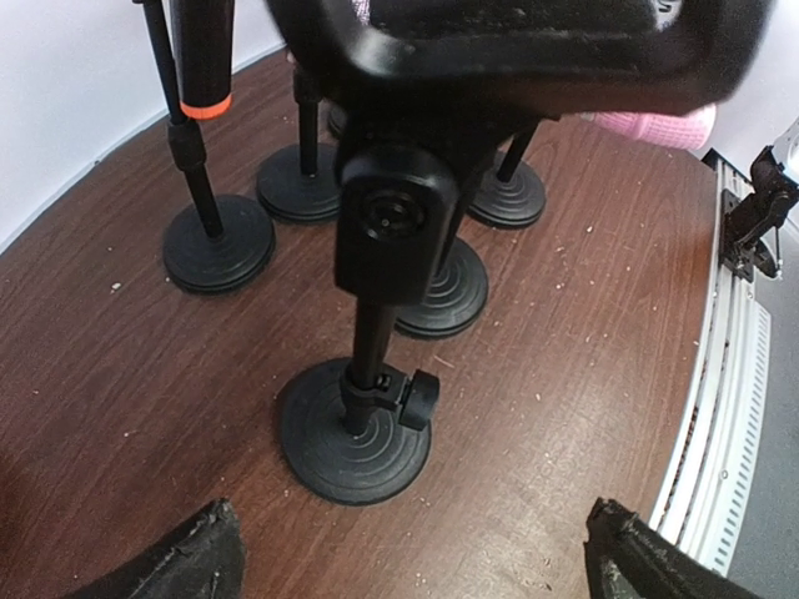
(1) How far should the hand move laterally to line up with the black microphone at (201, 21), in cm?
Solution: I'd say 10.6 cm left.
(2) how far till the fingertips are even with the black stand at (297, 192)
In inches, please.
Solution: Roughly 13.3 in.
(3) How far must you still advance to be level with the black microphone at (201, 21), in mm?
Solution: Approximately 137 mm.
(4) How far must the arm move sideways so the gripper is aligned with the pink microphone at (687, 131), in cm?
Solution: Looks like 14.2 cm right.
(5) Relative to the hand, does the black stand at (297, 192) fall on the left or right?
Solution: Easy: left.
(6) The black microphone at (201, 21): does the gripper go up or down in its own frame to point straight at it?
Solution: Move the gripper up.
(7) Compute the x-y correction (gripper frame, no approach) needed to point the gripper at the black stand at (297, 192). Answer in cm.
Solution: Move 11.4 cm left and 3.3 cm up.
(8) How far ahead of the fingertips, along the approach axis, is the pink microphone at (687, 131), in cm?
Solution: 13.5 cm.
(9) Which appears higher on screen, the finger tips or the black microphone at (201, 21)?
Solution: The black microphone at (201, 21) is higher in the picture.
